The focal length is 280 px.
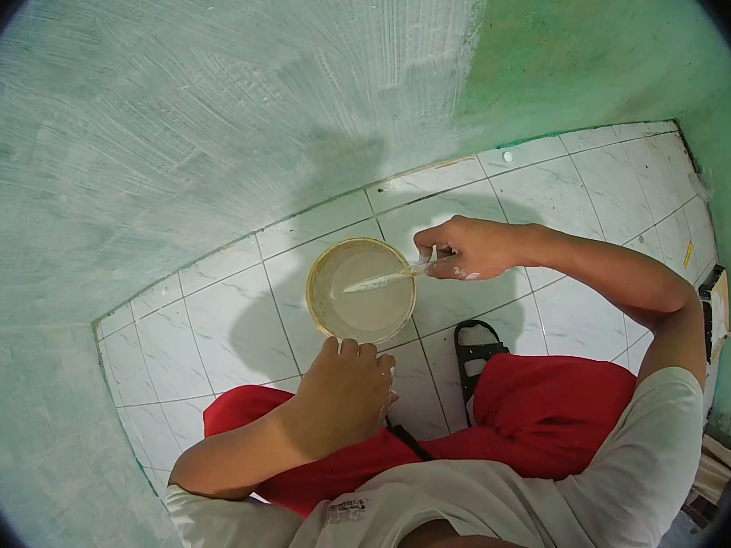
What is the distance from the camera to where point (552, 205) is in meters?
0.589

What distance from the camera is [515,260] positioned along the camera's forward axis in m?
0.265

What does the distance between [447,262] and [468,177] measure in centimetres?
40.3

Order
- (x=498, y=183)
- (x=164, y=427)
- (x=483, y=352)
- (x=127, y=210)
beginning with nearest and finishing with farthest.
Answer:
(x=127, y=210) < (x=483, y=352) < (x=498, y=183) < (x=164, y=427)

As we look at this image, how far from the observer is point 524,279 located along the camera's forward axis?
0.589 m

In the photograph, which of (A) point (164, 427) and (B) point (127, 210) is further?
(A) point (164, 427)

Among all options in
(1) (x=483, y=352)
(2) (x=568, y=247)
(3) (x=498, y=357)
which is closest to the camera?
(2) (x=568, y=247)

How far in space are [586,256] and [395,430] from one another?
403mm

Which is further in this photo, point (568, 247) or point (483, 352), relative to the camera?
point (483, 352)

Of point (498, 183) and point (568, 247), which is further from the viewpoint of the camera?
point (498, 183)

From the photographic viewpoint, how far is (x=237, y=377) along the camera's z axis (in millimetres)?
672

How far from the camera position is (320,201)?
0.634 metres

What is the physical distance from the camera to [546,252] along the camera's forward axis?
0.806ft

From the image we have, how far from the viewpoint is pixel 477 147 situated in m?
0.600

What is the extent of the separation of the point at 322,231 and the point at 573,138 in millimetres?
787

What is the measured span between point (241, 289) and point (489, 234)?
0.607m

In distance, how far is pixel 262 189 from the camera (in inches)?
18.76

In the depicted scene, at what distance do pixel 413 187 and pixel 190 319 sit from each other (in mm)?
708

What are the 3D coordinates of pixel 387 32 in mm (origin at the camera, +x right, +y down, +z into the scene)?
(24, -253, 213)

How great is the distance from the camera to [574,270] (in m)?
0.228

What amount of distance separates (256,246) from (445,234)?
1.697 ft

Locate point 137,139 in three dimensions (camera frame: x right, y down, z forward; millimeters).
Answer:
(-261, -154, 214)

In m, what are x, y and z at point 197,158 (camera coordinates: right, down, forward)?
(-0.229, -0.158, 0.309)
